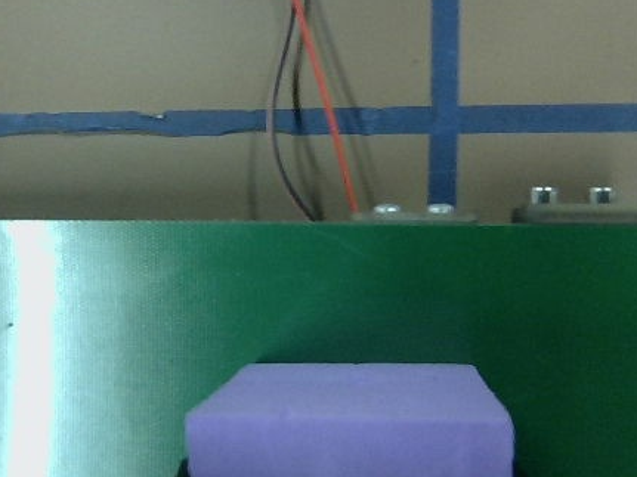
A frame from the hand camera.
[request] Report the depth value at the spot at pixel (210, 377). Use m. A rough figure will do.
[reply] 0.19 m.
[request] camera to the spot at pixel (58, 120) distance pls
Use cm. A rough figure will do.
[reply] 27 cm.
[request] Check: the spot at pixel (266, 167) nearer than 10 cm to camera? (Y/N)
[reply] N.
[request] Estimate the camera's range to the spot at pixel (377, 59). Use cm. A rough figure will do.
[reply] 25 cm.
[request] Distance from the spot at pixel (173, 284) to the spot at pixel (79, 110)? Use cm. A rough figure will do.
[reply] 11 cm.
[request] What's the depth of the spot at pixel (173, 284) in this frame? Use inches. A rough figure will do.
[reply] 8 in.
